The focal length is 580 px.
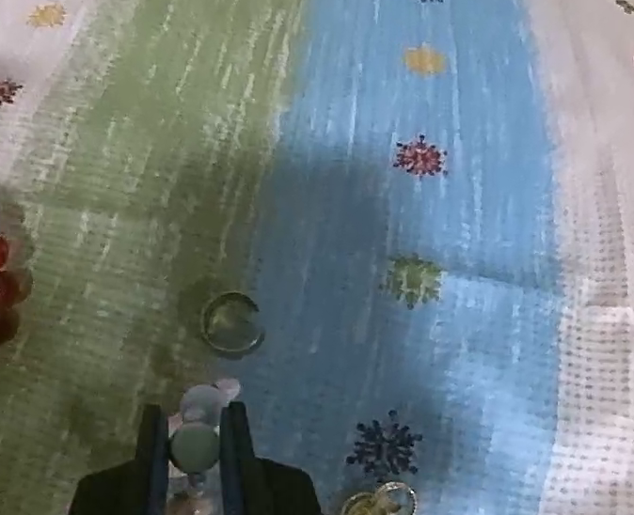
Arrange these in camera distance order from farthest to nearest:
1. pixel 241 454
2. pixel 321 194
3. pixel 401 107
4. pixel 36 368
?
1. pixel 401 107
2. pixel 321 194
3. pixel 36 368
4. pixel 241 454

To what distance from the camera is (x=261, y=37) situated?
10.27 inches

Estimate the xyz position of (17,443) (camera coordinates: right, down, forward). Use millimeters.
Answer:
(-95, 61, 162)

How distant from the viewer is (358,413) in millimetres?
181

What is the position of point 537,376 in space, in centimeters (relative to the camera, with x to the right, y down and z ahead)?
(7.9, 4.0, 19.1)

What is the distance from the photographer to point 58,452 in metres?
0.163

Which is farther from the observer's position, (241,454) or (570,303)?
(570,303)

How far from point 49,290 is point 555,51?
10.68 inches

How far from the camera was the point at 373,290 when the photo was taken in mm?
201

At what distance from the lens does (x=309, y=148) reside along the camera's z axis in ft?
0.754

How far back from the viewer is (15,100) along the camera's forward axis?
23.2 centimetres

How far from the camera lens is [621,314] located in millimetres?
206

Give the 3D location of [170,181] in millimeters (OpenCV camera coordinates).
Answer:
(-56, -30, 216)

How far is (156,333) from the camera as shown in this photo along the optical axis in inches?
7.33

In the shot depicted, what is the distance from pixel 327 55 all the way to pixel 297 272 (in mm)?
114

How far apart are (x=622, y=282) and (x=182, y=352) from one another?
174mm

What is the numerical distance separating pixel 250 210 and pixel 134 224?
4.4cm

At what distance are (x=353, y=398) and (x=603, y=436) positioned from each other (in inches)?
3.72

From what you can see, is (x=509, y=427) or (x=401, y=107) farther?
(x=401, y=107)

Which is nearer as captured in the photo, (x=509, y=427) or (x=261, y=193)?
(x=509, y=427)

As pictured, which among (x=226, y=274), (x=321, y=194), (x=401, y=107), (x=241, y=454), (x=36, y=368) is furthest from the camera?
(x=401, y=107)

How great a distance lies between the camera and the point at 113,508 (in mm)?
83

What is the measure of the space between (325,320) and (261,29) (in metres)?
0.151
